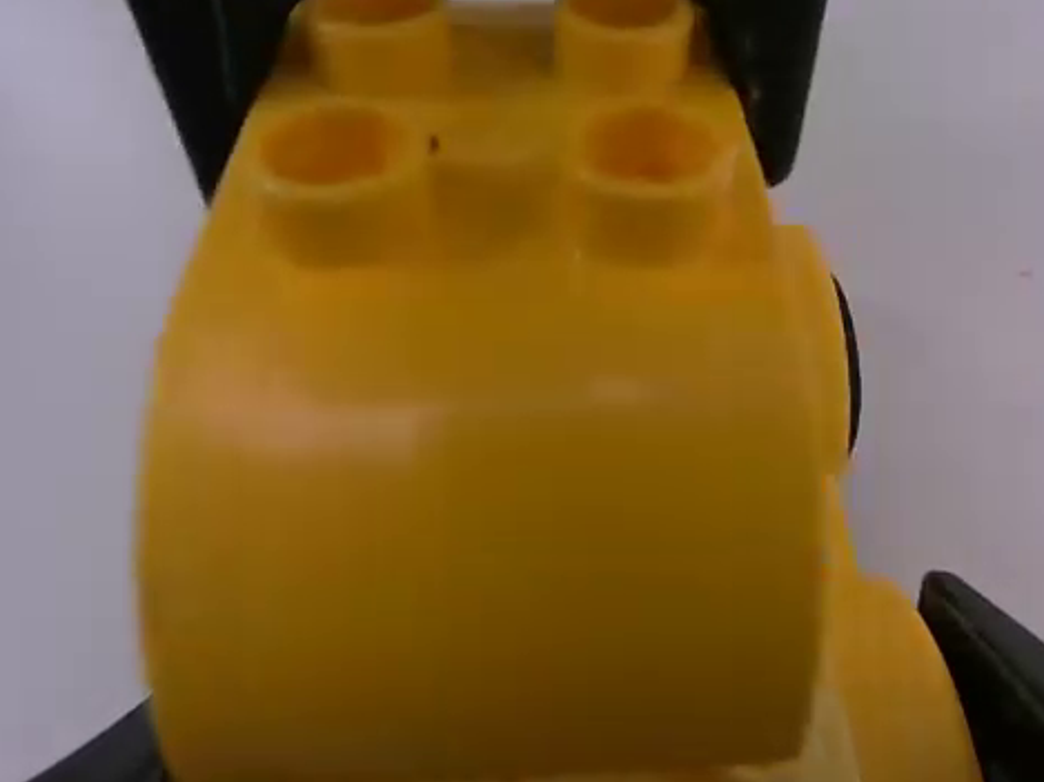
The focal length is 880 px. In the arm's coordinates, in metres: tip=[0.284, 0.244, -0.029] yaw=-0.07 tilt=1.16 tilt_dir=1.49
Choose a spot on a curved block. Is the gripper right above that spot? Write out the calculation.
Curved block: pixel (481, 542)
Spot straight below the gripper: (634, 626)
Offset right in the image ≈ -0.009 m
Offset up in the image ≈ -0.017 m, after correcting for the viewing angle (in raw pixels, the point is above the landing spot)
Image right, in the arm's axes = (cos(yaw), sin(yaw)) = (cos(-0.07), sin(-0.07)) = (0.998, -0.070)
Image up, in the arm's axes = (-sin(yaw), cos(yaw)) = (0.070, 0.998)
Move = offset right * image right + offset up * image up = -0.009 * (0.998, -0.070) + (-0.017) * (0.070, 0.998) = (-0.010, -0.016) m
Target = tip + move = (0.284, 0.244) + (-0.010, -0.016) = (0.274, 0.228) m
Length of the move = sqrt((-0.010)^2 + (-0.016)^2) = 0.019 m
Lined up (within 0.02 m)? 0.019 < 0.02, so yes
